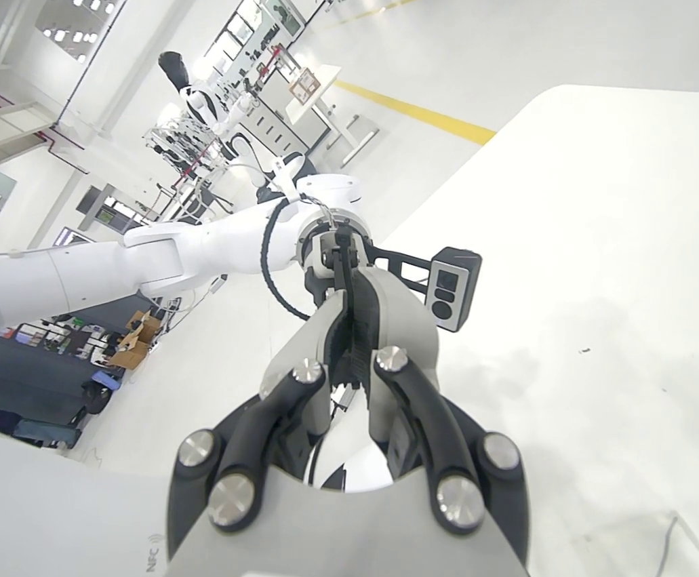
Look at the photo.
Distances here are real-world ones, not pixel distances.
d(the spot at (x=396, y=125), the spot at (x=460, y=12)):
125 cm
d(the spot at (x=224, y=29), the spot at (x=496, y=347)):
750 cm
d(the spot at (x=257, y=53), the spot at (x=64, y=330)):
574 cm
measured depth of the spot at (x=202, y=38):
572 cm
proximity winner the spot at (x=460, y=12) vs the spot at (x=257, y=53):
the spot at (x=460, y=12)
foreground pick, the spot at (x=64, y=330) vs the spot at (x=496, y=347):
the spot at (x=496, y=347)
